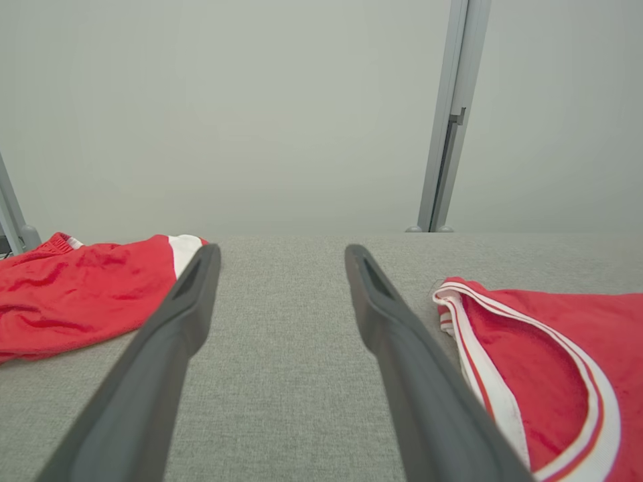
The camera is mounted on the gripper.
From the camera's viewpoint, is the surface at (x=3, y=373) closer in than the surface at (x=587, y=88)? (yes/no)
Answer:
yes
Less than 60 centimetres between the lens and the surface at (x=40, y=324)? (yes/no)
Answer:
yes
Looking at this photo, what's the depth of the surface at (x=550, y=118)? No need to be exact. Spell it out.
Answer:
sixty-eight centimetres
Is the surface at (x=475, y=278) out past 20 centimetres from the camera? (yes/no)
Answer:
yes
